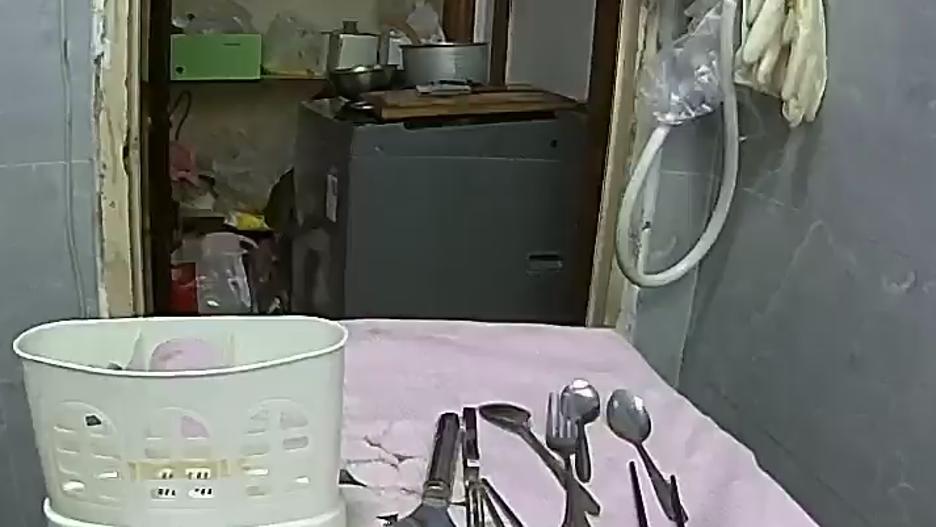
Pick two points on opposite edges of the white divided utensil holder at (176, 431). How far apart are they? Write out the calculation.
Physical size ≈ 17.5 cm
Edge pixels: (34, 437), (340, 437)
Size in pixels = 340 - 34 = 306 px
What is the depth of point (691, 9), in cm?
92.0
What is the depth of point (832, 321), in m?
0.864
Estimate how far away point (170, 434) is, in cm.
41.7
